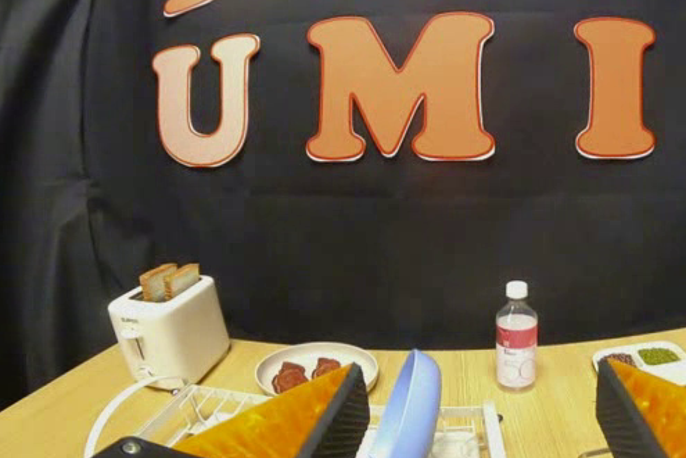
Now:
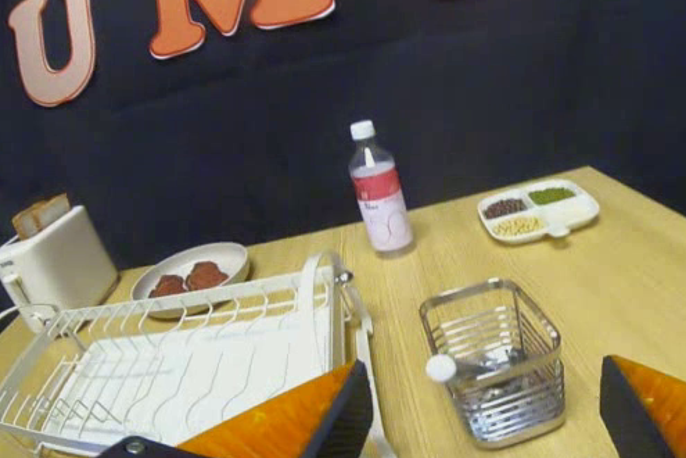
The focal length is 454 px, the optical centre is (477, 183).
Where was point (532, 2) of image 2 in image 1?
[670, 170]
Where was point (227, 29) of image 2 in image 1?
[388, 151]
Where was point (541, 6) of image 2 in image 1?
[676, 175]
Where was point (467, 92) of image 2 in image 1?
[600, 246]
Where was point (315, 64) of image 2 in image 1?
[467, 200]
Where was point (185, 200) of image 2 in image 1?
[309, 294]
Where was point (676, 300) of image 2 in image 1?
out of view
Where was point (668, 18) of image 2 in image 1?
out of view
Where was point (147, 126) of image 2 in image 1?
[288, 220]
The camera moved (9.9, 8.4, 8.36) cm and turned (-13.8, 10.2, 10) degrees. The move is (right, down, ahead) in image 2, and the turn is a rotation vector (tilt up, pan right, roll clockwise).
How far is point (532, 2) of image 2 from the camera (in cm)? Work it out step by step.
Same point in image 1: (670, 170)
Lens distortion: too large to triangulate
Estimated depth ≈ 73.7 cm
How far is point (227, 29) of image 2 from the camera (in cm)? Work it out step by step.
Same point in image 1: (388, 151)
Lens distortion: too large to triangulate
Estimated depth ≈ 63.5 cm
